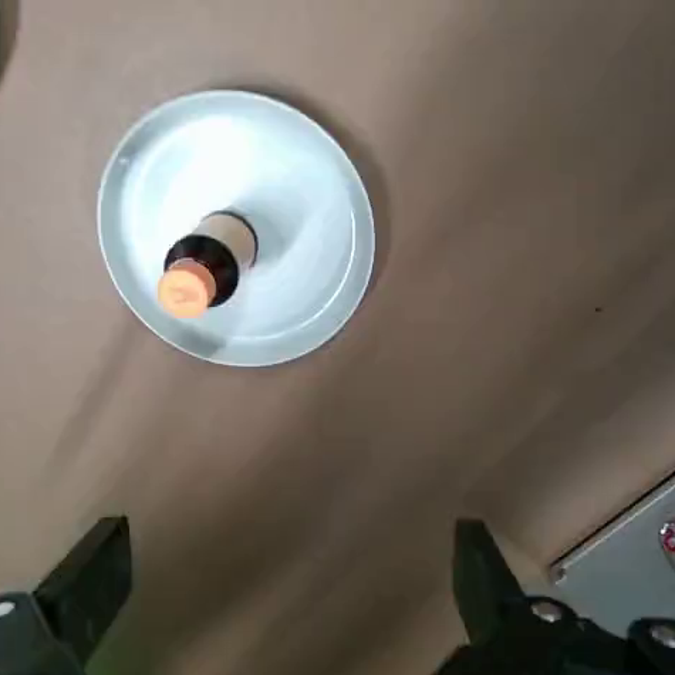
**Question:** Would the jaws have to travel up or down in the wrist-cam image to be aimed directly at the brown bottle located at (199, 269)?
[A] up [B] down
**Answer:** [A] up

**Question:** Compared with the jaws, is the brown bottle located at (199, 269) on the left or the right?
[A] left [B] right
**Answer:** [A] left

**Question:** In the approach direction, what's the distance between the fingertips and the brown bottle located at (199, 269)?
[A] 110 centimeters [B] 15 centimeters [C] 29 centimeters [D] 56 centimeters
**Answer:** [B] 15 centimeters

